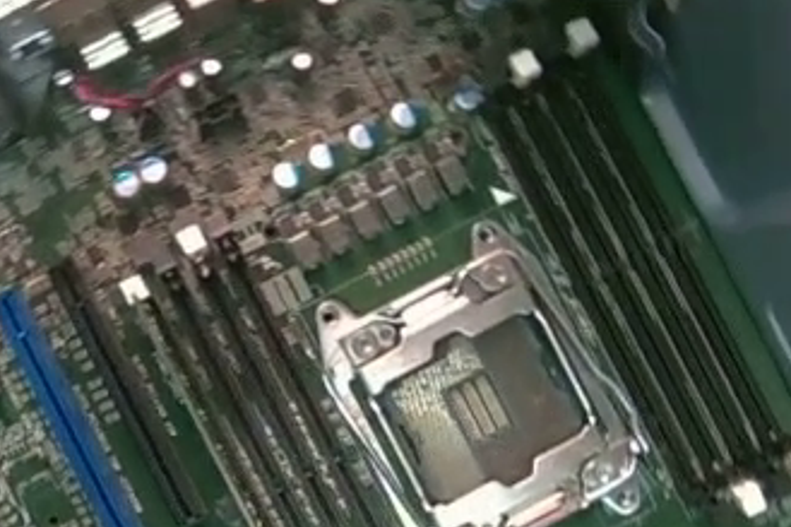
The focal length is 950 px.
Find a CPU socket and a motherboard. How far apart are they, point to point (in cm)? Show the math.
CPU socket: at (494, 427), depth ~ 29.8 cm
Motherboard: at (349, 350), depth ~ 29.4 cm
Offset across the image ~ 5.2 cm
Depth offset = 29.8 - 29.4 = 0.4 cm
Total distance = sqrt(offset across the image**2 + depth offset**2) = sqrt(5.2**2 + 0.4**2) = 5.2 cm
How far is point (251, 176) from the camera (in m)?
0.301
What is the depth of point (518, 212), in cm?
30.1
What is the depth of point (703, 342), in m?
0.298
